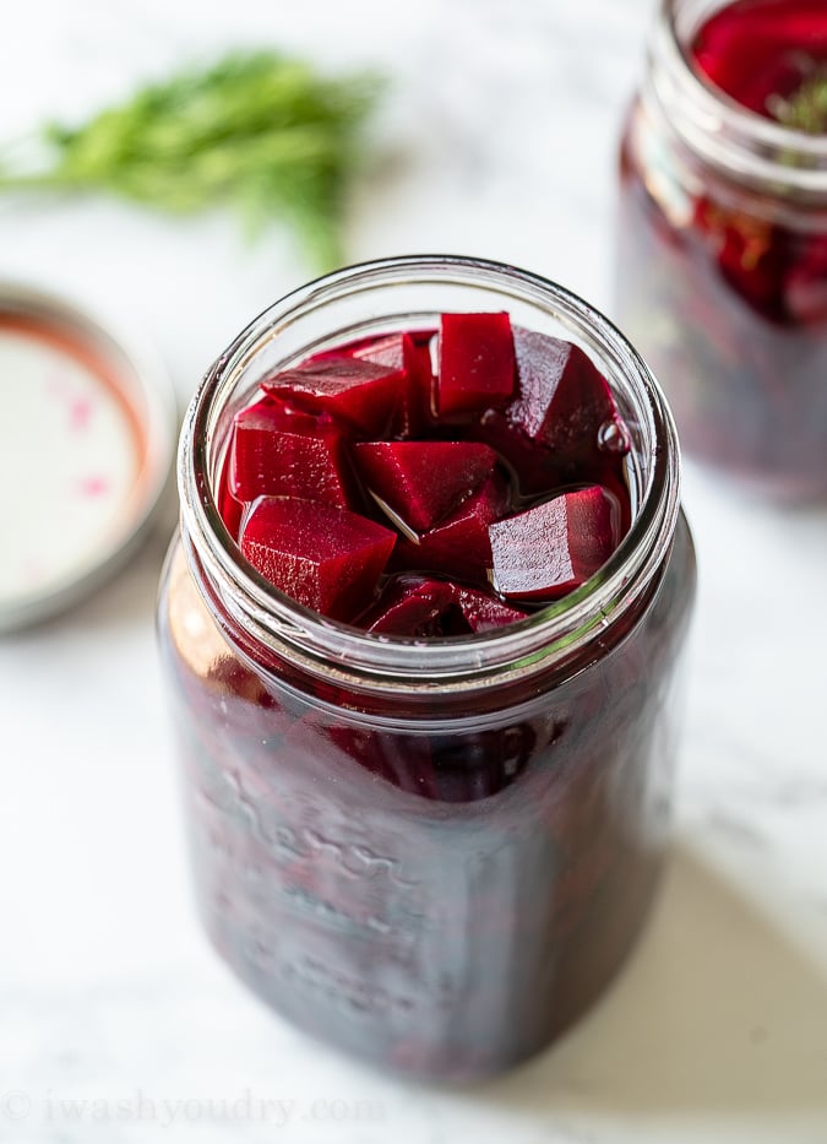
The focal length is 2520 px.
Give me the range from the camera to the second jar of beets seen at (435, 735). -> I'd say 42.6 cm.
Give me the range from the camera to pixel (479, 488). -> I'd say 44.0 cm.
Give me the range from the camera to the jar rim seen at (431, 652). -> I'd say 40.7 cm.
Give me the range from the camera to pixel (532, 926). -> I'd say 48.4 cm.
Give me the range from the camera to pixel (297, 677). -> I'd say 43.0 cm.
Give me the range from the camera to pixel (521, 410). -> I'd say 45.0 cm.
